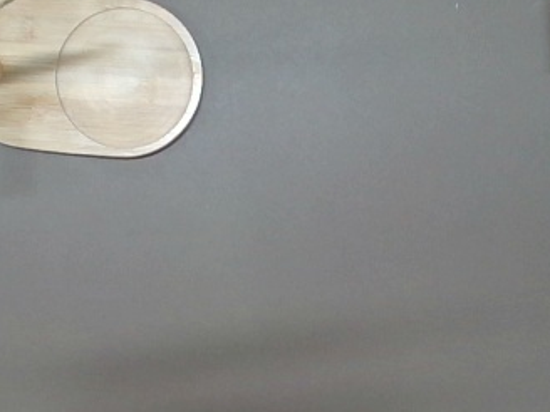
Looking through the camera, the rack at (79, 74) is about 22.5 in away.
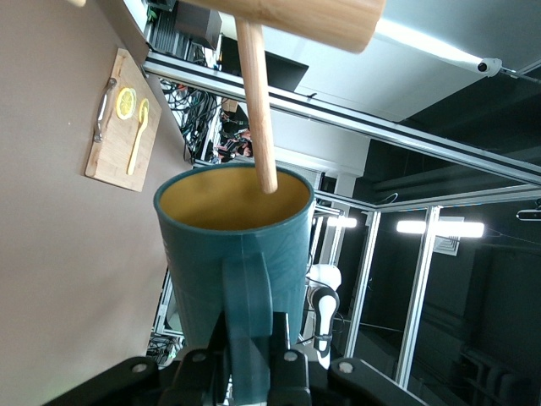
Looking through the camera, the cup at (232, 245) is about 5.4 in away.
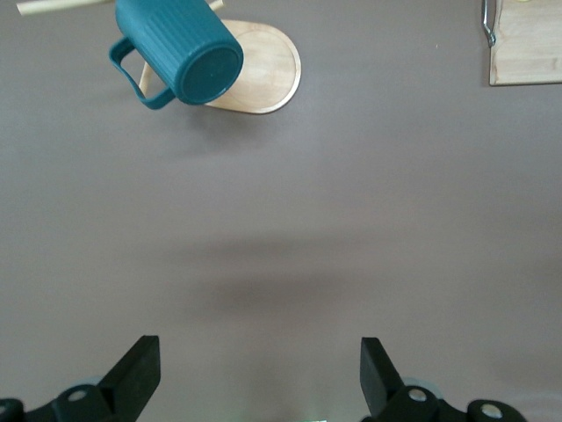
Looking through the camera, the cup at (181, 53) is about 11.5 in away.
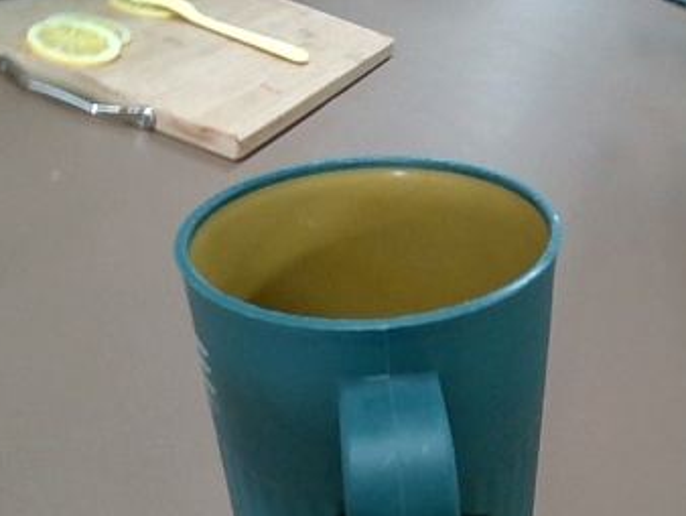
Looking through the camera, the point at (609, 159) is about 28.0 in away.
